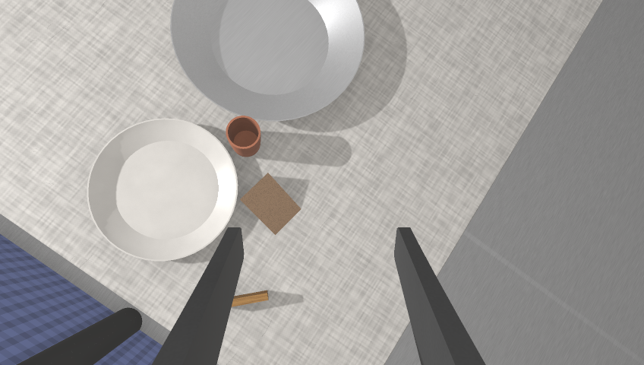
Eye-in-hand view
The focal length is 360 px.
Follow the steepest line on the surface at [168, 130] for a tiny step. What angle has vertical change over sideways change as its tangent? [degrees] 29
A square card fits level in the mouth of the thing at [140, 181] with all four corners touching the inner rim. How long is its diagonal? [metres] 0.18
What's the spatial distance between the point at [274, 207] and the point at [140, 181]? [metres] 0.17
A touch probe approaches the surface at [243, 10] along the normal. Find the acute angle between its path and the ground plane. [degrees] 90
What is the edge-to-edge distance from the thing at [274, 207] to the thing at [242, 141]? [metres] 0.03
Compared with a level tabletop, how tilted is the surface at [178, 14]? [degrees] 33
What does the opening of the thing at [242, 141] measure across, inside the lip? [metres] 0.04
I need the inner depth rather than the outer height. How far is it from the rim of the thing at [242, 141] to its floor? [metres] 0.05
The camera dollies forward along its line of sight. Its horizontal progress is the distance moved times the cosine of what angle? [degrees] 79
